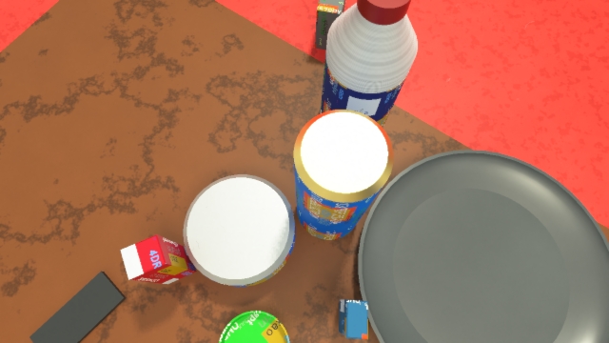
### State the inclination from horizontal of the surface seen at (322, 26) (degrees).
90 degrees.

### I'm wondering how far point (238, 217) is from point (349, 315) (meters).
0.107 meters.

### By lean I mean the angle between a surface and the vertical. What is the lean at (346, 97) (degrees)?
0 degrees.

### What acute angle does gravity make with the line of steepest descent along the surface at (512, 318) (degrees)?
90 degrees.

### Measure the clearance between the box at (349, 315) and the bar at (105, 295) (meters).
0.169 meters.

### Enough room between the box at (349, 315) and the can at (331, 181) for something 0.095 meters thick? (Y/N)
N.

